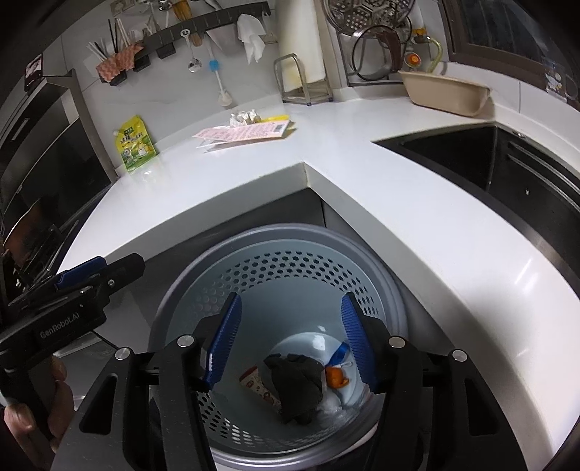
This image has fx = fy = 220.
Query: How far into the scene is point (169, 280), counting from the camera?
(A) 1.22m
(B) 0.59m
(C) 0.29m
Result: C
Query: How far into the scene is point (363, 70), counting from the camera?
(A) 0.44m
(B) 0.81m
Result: A
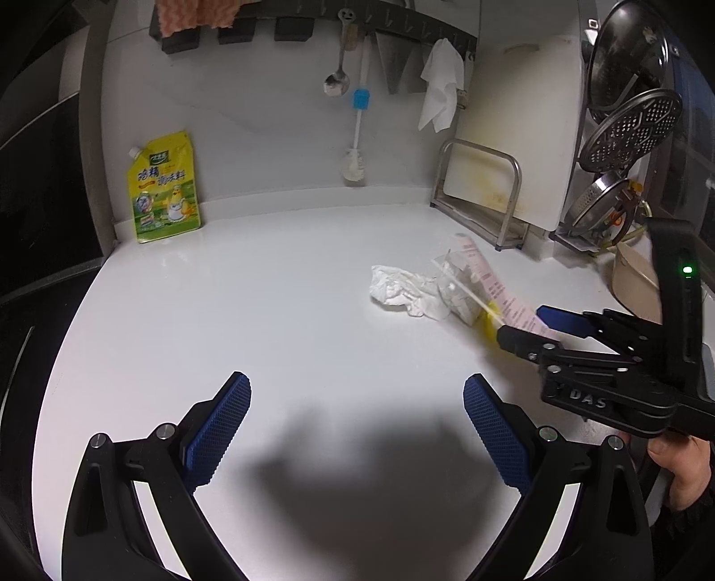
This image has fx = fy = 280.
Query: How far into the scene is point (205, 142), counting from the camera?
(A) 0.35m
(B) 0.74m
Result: A
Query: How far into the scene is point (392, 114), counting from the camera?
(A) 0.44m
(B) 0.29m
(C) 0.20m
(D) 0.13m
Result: A
